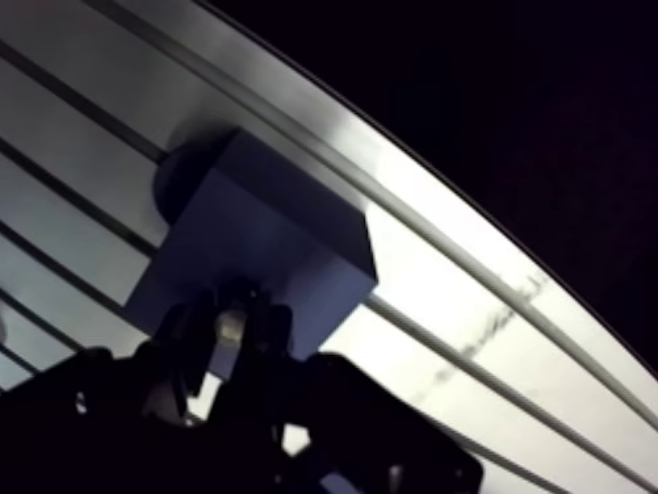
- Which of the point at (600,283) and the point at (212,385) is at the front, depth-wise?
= point at (212,385)
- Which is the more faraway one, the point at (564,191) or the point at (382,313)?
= point at (564,191)
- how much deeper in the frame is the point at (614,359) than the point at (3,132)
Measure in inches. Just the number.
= 2.2
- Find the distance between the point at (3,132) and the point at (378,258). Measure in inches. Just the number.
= 8.7
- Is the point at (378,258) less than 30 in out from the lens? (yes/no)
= yes
